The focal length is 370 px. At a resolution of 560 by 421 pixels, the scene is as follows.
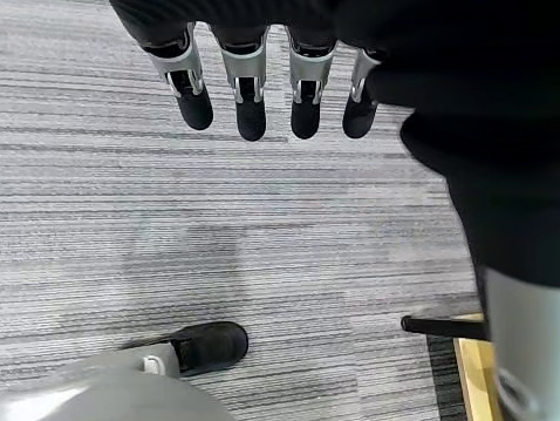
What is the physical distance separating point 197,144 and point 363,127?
0.447m

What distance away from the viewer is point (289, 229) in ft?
1.969

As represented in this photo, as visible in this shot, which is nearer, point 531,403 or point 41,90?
point 531,403

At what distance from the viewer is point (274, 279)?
0.575m

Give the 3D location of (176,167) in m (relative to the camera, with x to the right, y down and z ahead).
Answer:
(-0.165, -0.069, 0.578)

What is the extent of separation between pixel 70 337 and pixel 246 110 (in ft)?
1.523

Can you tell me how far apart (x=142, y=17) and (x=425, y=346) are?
0.648 metres

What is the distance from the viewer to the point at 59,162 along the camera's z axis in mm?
538

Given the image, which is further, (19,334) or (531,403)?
(19,334)

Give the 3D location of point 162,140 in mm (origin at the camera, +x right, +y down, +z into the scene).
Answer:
(-189, -113, 583)

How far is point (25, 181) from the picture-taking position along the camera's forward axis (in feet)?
1.714

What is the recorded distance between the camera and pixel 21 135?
0.535m

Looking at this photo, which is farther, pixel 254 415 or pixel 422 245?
pixel 422 245

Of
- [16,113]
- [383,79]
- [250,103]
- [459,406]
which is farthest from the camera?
[459,406]

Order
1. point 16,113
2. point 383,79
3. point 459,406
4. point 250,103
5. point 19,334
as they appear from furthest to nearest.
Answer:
point 459,406 > point 16,113 > point 19,334 > point 250,103 > point 383,79

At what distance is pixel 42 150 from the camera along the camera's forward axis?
537 millimetres

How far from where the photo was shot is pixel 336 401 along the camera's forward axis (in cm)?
55.7

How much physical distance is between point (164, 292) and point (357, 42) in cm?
52.1

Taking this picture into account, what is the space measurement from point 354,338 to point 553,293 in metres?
0.560

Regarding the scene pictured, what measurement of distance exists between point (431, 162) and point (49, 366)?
0.571 metres

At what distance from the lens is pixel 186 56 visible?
136mm

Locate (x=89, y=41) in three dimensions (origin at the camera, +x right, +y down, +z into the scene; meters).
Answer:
(-0.311, -0.276, 0.592)

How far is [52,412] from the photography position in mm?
178
